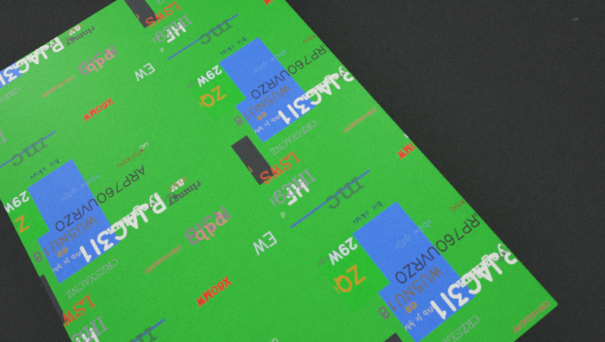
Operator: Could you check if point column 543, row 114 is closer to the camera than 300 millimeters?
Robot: Yes.
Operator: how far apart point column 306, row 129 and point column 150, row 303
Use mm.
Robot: 94 millimeters.
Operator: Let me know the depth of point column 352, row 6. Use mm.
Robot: 252 millimeters.
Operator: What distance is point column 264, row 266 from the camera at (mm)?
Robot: 181 millimeters.
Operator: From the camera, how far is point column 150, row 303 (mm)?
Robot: 180 millimeters.
